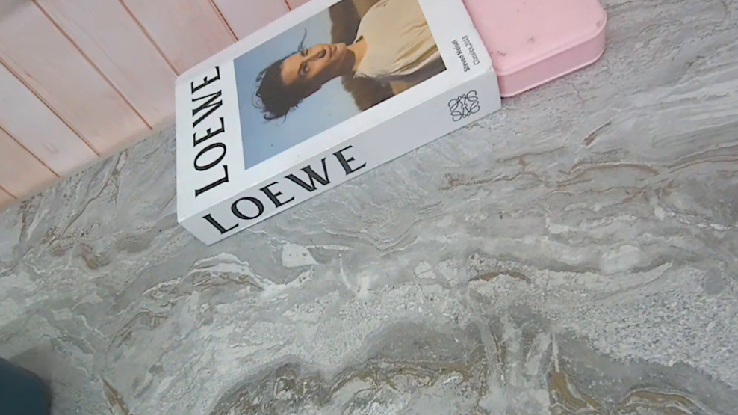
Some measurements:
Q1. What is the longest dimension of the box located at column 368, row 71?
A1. 270 millimetres

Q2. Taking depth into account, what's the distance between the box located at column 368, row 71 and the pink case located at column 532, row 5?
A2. 133 millimetres

